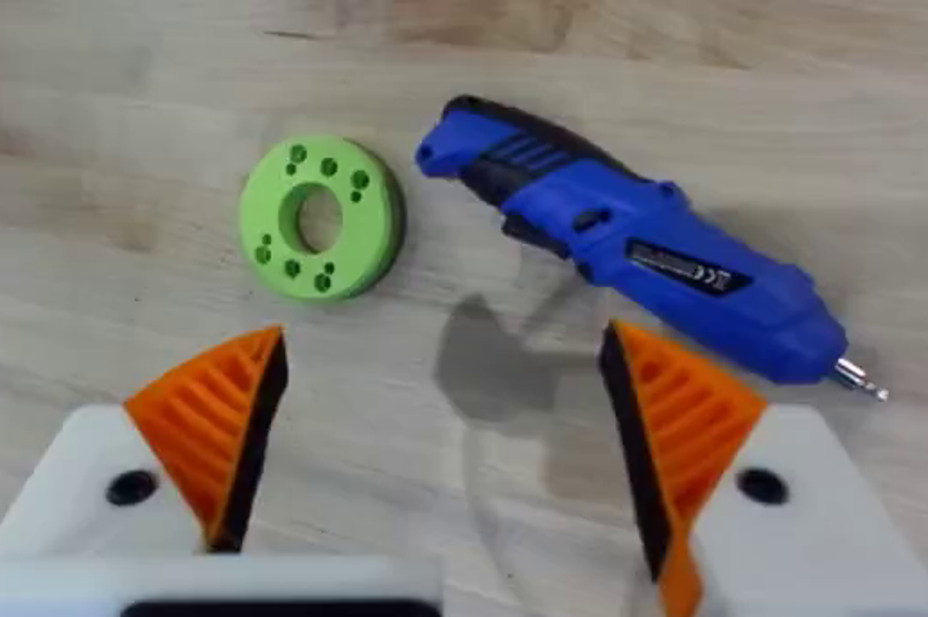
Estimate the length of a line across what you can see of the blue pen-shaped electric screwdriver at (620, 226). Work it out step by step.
Real size ≈ 19.7 cm
Edge pixels: (437, 125), (844, 350)
Apparent size = √((844 - 437)² + (350 - 125)²) = 465 px
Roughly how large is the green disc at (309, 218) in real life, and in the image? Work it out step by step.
Real size ≈ 9.1 cm
Edge pixels: (239, 218), (402, 218)
Apparent size = 402 - 239 = 163 px
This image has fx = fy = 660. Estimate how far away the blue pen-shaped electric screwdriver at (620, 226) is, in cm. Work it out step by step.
Distance = focal length · real size / apparent size = 660 · 19.7 / 465 = 28.0 cm
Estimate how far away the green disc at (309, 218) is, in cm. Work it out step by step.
Distance = focal length · real size / apparent size = 660 · 9.1 / 163 = 36.8 cm
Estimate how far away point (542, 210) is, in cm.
29.1
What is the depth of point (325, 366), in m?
0.371
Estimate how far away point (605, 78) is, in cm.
31.9
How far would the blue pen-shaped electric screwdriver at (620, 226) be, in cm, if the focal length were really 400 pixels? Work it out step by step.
Distance = focal length · real size / apparent size = 400 · 19.7 / 465 = 16.9 cm
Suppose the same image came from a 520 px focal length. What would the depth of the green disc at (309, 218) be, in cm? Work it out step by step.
Distance = focal length · real size / apparent size = 520 · 9.1 / 163 = 29.0 cm
